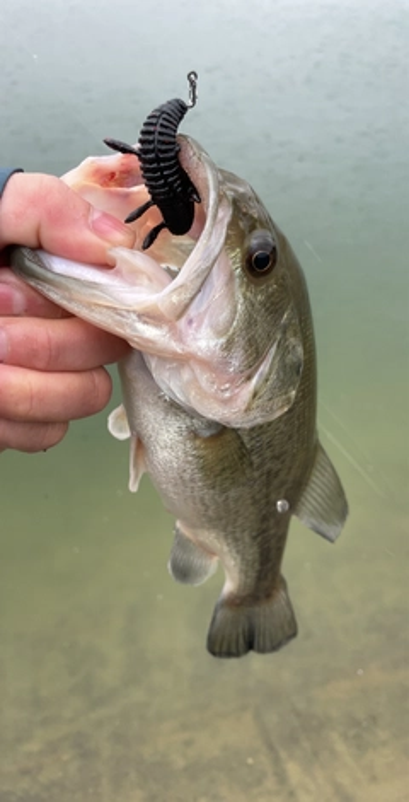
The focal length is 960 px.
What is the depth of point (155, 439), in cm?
51.3
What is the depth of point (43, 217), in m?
0.435
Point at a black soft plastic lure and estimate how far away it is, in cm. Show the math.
Location: (164, 168)
Edges: (145, 249), (190, 72)
Size in the image = √((190 − 145)² + (249 − 72)²) = 183 px
Physical size ≈ 7.5 cm
Depth = focal length × physical size / size in the image = 960 × 7.5 / 183 = 39.3 cm
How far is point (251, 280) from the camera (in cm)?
44.5
